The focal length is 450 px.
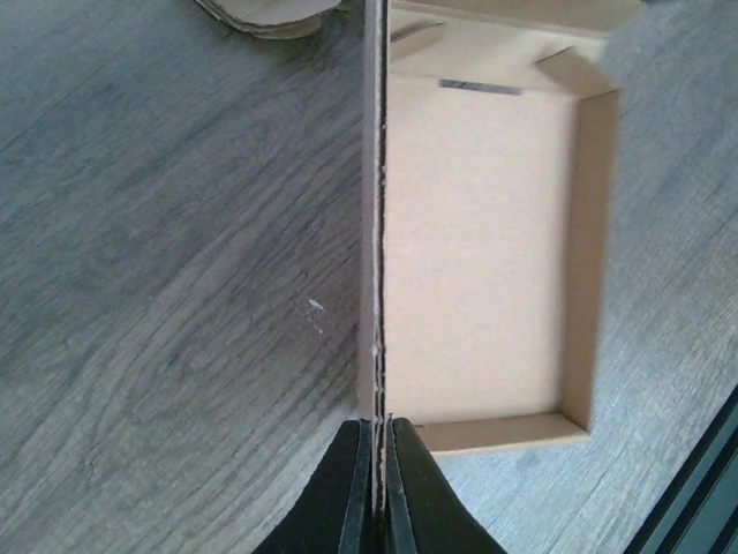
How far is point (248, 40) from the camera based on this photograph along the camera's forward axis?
0.322 metres

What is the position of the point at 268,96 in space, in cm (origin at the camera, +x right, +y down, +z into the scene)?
(-7.4, -13.0, 31.7)

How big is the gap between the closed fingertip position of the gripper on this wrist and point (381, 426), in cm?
1.4

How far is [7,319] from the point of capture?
27.0cm

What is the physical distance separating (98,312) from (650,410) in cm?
37.5

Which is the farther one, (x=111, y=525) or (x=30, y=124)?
(x=30, y=124)

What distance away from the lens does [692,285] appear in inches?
13.26

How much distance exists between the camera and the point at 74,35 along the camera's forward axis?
30.6 centimetres

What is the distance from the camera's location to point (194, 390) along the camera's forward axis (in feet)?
0.911

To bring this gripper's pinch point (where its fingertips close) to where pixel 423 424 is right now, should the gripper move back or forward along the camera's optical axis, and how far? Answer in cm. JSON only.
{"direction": "forward", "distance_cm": 17.6}

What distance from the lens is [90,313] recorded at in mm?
277

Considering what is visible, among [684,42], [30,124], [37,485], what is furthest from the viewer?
[684,42]

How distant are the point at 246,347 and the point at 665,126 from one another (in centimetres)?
36.3

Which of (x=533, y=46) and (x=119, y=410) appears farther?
(x=119, y=410)

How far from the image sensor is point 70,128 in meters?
0.295

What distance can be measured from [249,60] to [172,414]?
245mm

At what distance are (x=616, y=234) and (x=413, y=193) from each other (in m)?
0.176

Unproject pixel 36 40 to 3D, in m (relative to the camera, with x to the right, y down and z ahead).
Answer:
(-0.227, -0.162, 0.301)

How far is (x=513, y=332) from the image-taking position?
280 millimetres

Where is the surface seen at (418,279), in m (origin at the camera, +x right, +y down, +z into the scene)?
(0.026, -0.001, 0.265)

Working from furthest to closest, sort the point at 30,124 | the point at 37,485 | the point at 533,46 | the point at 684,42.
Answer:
the point at 684,42 → the point at 30,124 → the point at 37,485 → the point at 533,46

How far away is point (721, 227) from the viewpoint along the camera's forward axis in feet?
1.144

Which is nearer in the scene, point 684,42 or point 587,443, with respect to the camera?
point 587,443

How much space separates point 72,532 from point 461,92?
0.334 m

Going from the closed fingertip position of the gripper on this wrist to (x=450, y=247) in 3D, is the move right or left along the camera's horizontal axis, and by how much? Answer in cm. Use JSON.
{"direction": "right", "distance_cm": 4.5}

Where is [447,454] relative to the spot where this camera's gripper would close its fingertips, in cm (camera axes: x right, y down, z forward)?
(4.1, 6.2, 15.6)
